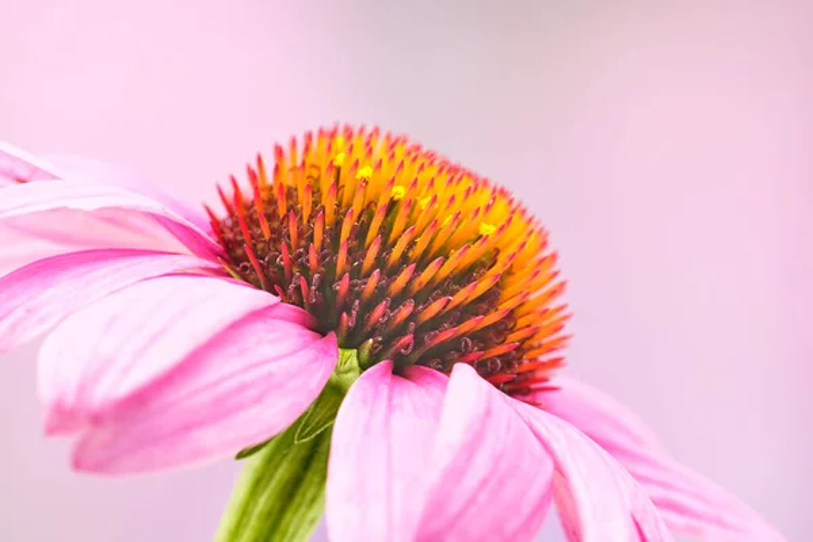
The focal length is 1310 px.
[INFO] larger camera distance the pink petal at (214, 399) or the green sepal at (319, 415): green sepal
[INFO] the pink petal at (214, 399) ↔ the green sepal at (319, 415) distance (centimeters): 2.4
